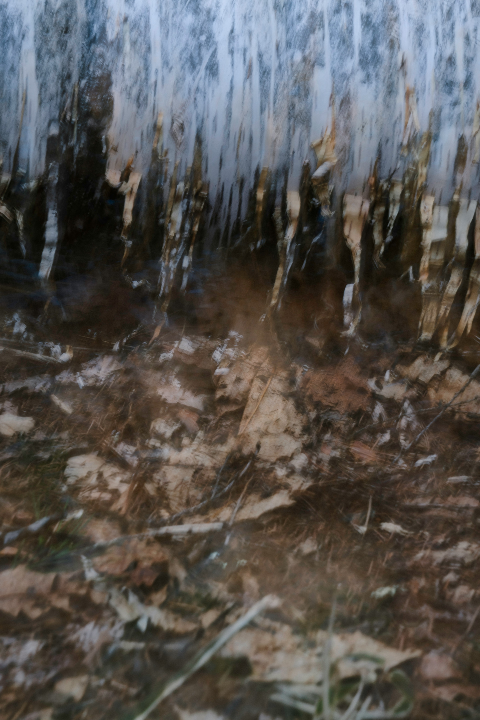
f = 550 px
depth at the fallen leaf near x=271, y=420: 0.611 m.
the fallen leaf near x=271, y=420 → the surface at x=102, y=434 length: 0.184 m.
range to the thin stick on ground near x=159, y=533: 0.503 m.
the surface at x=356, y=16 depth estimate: 0.581 m.
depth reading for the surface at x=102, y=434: 0.586 m.
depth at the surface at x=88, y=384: 0.628 m.
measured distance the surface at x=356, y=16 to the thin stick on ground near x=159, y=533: 0.563 m.
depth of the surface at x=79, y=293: 0.656 m.
